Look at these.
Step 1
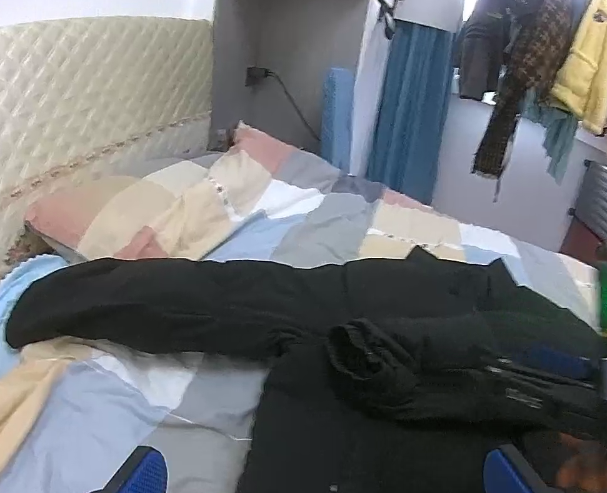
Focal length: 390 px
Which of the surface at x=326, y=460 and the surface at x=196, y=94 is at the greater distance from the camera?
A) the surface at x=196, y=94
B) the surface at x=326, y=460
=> A
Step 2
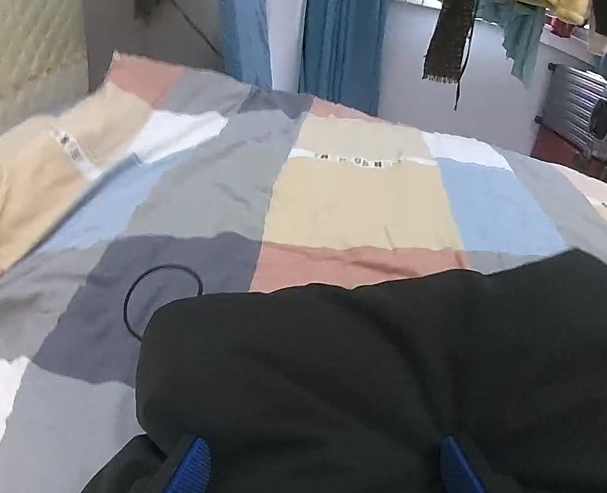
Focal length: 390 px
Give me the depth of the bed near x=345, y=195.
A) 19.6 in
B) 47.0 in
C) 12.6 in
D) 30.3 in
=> A
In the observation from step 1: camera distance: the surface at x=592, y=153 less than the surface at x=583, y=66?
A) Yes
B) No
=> B
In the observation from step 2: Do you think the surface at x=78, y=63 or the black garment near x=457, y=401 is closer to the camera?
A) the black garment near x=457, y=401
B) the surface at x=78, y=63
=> A
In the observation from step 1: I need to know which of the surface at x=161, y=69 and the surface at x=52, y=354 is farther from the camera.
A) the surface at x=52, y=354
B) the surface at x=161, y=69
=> B
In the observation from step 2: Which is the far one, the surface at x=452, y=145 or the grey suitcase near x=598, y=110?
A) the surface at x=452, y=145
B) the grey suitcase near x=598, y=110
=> B
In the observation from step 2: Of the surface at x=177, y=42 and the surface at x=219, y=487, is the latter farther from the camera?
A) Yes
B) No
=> B
